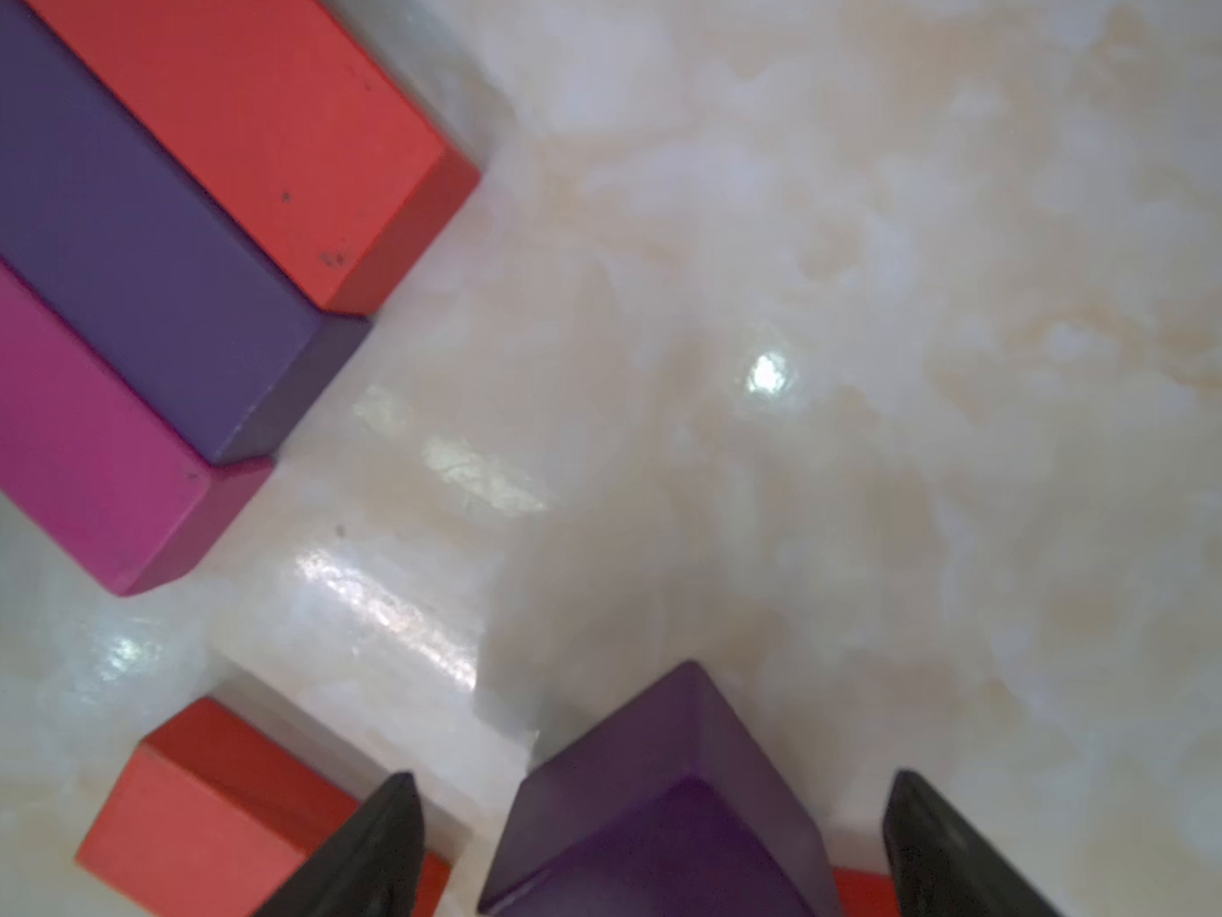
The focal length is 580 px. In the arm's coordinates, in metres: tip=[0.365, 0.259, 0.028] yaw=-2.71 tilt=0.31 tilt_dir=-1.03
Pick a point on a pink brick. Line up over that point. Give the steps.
Pink brick: at (58, 424)
Going straight down, the gripper lands at: (655, 814)
Gap right in the image ≈ -0.095 m
Gap up in the image ≈ 0.059 m
Image right, in the arm's axes = (cos(yaw), sin(yaw)) = (cos(-2.71), sin(-2.71)) = (-0.908, -0.418)
Image up, in the arm's axes = (-sin(yaw), cos(yaw)) = (0.418, -0.908)
Move = gap right × image right + gap up × image up = -0.095 × (-0.908, -0.418) + 0.059 × (0.418, -0.908) = (0.111, -0.014) m
Goal = tip + move = (0.365, 0.259) + (0.111, -0.014) = (0.476, 0.245) m
Distance to move = √(0.111² + (-0.014)²) = 0.112 m
Already lined up (within 0.02 m)? 0.112 ≥ 0.02, so no
